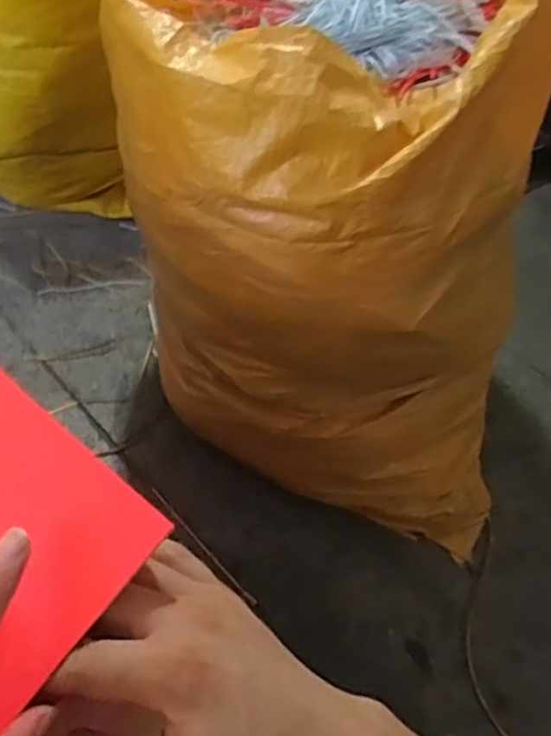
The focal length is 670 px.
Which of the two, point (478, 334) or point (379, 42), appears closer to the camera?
point (379, 42)

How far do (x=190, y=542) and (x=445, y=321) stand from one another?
66.5 cm

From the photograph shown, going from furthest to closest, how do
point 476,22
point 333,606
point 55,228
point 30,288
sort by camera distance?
point 55,228 > point 30,288 > point 333,606 > point 476,22

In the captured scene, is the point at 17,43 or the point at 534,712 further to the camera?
the point at 17,43

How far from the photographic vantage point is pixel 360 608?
131.7cm

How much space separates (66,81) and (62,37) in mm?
120

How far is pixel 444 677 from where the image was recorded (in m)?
1.28

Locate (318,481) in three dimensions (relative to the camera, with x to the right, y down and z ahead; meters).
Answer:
(0.083, 0.228, 1.403)

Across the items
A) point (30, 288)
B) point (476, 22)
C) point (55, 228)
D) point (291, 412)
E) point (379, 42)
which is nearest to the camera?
point (379, 42)

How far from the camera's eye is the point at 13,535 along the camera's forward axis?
262mm

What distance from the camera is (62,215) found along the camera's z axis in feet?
6.28

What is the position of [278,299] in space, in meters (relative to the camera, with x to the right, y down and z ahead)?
(0.003, -0.109, 1.046)

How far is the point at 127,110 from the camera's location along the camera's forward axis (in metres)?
1.03

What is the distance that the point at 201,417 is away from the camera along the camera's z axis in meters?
1.37

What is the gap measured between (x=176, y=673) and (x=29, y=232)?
1777 millimetres

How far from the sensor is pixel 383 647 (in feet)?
4.23

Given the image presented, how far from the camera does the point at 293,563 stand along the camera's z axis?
137.2 centimetres

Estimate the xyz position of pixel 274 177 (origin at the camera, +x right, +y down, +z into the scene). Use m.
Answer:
(-0.002, -0.258, 0.890)

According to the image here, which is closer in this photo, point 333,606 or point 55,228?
point 333,606

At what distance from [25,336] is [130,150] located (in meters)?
0.69

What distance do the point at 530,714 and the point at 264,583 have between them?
0.51 m

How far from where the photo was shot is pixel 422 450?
4.461 feet

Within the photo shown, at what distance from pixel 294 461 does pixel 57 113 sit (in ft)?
3.49
